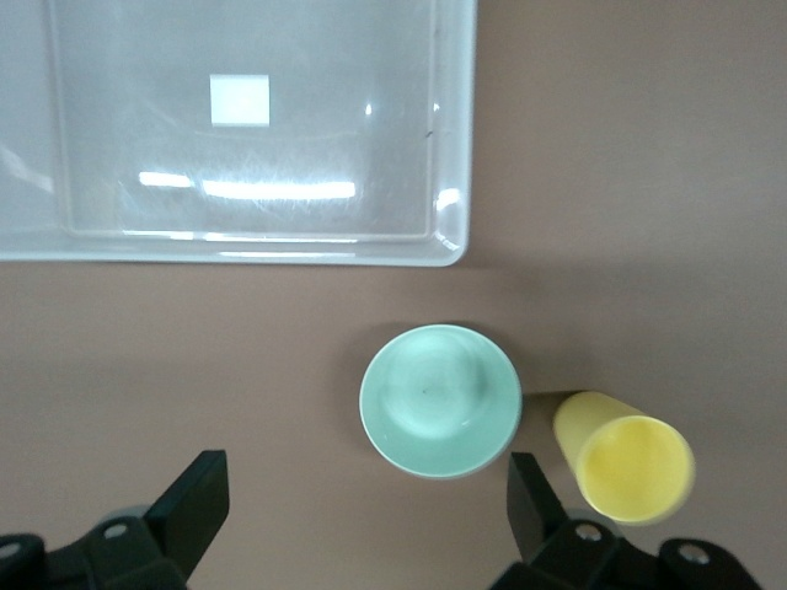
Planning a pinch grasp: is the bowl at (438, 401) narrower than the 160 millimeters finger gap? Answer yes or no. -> Yes.
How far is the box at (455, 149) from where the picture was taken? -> The camera is 305 millimeters from the box at (455, 149).
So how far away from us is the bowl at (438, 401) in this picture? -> 398 millimeters, roughly.
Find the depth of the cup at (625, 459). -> Estimated at 371 millimeters.
